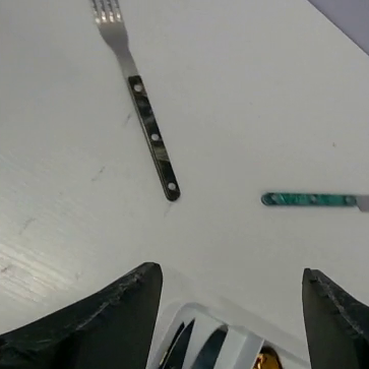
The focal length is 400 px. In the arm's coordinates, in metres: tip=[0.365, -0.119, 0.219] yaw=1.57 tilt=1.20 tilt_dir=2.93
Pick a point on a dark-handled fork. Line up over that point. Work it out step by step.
Dark-handled fork: pixel (142, 114)
Where the gripper would land: (118, 308)
Error right in the image ≈ 0.003 m
Error up in the image ≈ 0.168 m
Image right, in the arm's axes = (cos(yaw), sin(yaw)) = (cos(1.57), sin(1.57)) = (0.001, 1.000)
Image up, in the arm's axes = (-sin(yaw), cos(yaw)) = (-1.000, 0.001)
Move = error right * image right + error up * image up = 0.003 * (0.001, 1.000) + 0.168 * (-1.000, 0.001) = (-0.168, 0.003) m
Target = tip + move = (0.365, -0.119) + (-0.168, 0.003) = (0.197, -0.116) m
Length of the move = sqrt((-0.168)^2 + 0.003^2) = 0.168 m
Lined up to begin with (within 0.02 m)? 0.168 >= 0.02, so no
